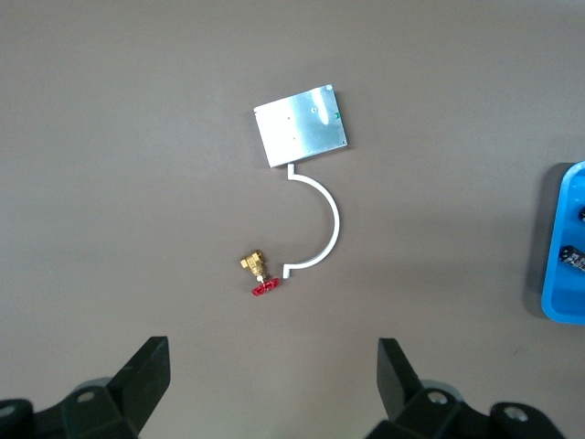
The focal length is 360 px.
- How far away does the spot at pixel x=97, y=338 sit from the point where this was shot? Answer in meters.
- 0.698 m
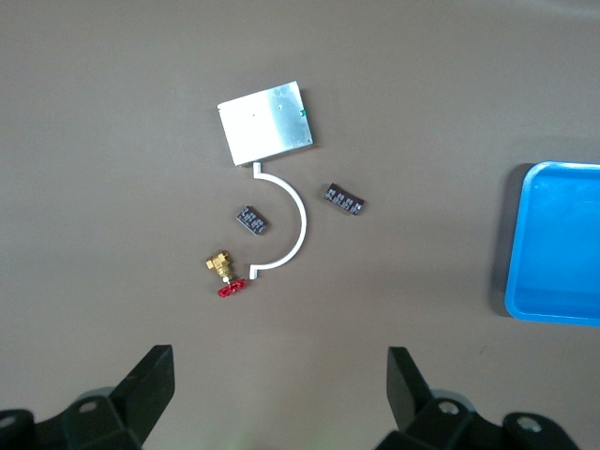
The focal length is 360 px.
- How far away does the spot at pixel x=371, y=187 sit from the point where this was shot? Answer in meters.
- 0.613 m
